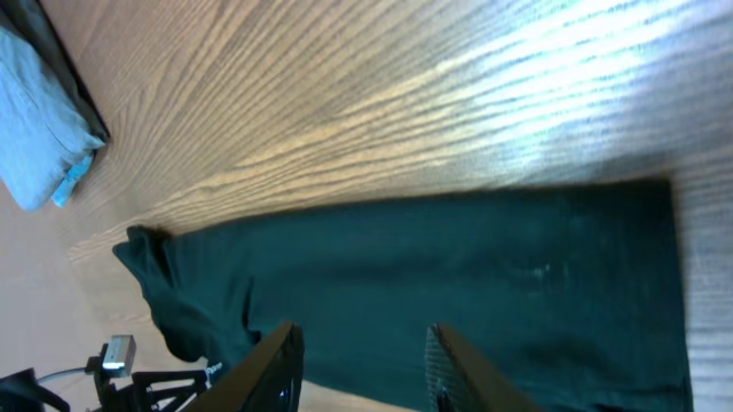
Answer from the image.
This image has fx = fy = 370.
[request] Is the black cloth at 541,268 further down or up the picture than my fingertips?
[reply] In the picture, the black cloth at 541,268 appears further up.
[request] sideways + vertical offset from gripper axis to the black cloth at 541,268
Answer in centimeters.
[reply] To center the black cloth at 541,268 on the tool axis, the gripper moves 9 cm to the right and 4 cm down.
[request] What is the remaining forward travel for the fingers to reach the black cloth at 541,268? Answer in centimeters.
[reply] The along-axis distance from the fingertips to the black cloth at 541,268 works out to 9 cm.
